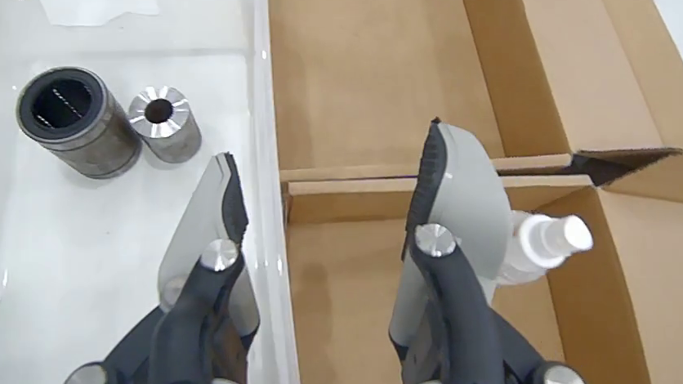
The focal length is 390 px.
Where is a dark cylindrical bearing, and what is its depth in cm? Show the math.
Pixel: (71, 132)
Edge pixels: (57, 156), (106, 87)
Span in pixels = √((106 − 57)² + (156 − 87)²) = 85 px
Actual span ≈ 5.2 cm
Distance = focal length × actual span / span in pixels = 390 × 5.2 / 85 = 23.9 cm
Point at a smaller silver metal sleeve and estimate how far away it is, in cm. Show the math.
Pixel: (163, 126)
Edge pixels: (144, 90), (190, 158)
Span in pixels = √((190 − 144)² + (158 − 90)²) = 82 px
Actual span ≈ 5.8 cm
Distance = focal length × actual span / span in pixels = 390 × 5.8 / 82 = 27.6 cm
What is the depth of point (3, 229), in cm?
26.0
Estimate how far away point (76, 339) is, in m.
0.246
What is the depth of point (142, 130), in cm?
25.1
